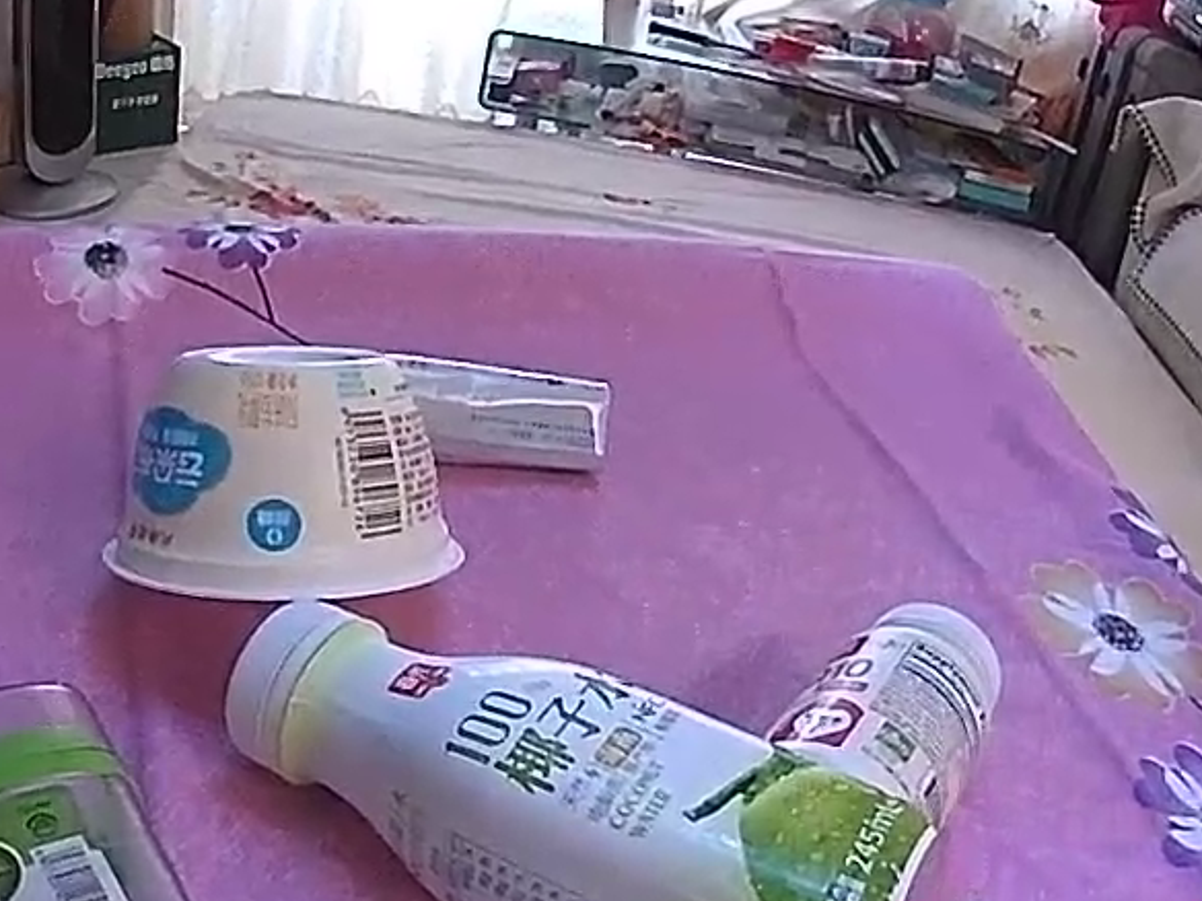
Right or left: which direction should I push the paper cup near (278, 474) to widen its gap from the photo's centre line?

left

Turn the image a quarter turn counterclockwise. Which of the toppled white bottle near (587, 817) or the paper cup near (278, 474) would then be further right?

the toppled white bottle

If the photo were rotated 90 degrees counterclockwise, would the paper cup near (278, 474) appear below or above the toppled white bottle near (587, 817)?

below

